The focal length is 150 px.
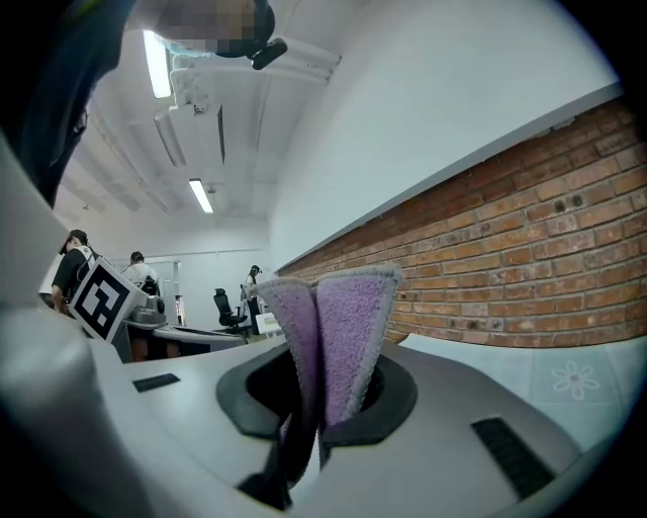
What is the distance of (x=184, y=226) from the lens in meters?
2.988

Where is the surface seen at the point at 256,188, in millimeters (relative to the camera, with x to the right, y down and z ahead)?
(-1359, -1383, 2863)

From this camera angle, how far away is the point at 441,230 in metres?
0.549

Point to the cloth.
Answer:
(334,335)

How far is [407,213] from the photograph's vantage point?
2.259 feet

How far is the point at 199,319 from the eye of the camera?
2915mm

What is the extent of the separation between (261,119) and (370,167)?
176.0 cm

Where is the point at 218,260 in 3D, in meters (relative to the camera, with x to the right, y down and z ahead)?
(-2.524, 0.111, 3.327)

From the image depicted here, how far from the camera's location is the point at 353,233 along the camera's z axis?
108.6cm

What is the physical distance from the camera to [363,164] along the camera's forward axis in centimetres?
73.7

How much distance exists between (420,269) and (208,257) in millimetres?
4117

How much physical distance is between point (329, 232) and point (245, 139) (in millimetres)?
1922

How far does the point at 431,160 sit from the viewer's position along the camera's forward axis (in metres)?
0.426

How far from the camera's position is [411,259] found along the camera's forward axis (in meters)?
0.689

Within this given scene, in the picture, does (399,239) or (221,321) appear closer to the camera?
(399,239)

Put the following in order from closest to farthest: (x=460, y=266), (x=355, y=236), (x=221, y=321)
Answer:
(x=460, y=266), (x=355, y=236), (x=221, y=321)

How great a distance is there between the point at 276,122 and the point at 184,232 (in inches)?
130.89

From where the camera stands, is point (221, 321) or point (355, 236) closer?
point (355, 236)
